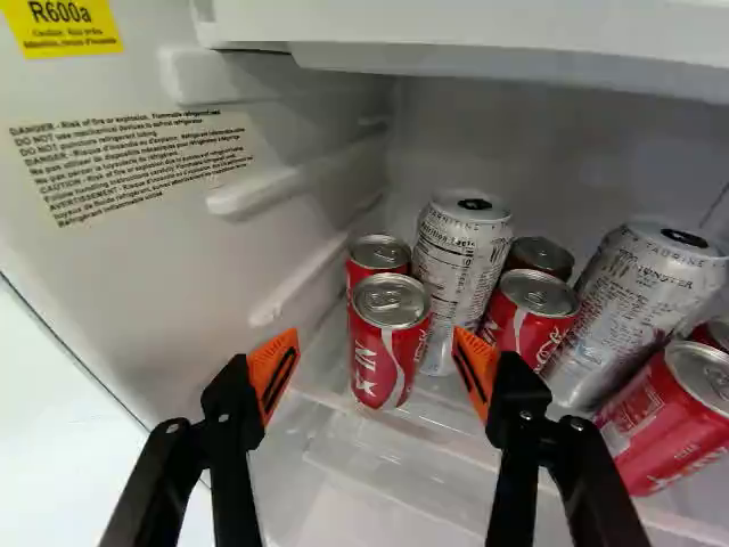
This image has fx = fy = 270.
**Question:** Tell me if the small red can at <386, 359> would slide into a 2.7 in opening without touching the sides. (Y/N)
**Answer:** Y

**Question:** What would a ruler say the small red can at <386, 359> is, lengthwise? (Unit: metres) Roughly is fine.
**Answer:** Probably 0.11 m.

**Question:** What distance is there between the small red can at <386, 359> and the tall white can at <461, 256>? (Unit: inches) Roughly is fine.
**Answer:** Close to 3 in.

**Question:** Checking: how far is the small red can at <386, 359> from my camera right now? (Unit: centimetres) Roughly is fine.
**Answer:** 18 cm from the camera.

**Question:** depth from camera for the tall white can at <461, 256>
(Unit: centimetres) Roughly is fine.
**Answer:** Estimated at 18 cm.

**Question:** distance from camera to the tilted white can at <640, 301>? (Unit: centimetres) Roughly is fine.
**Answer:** 16 cm.

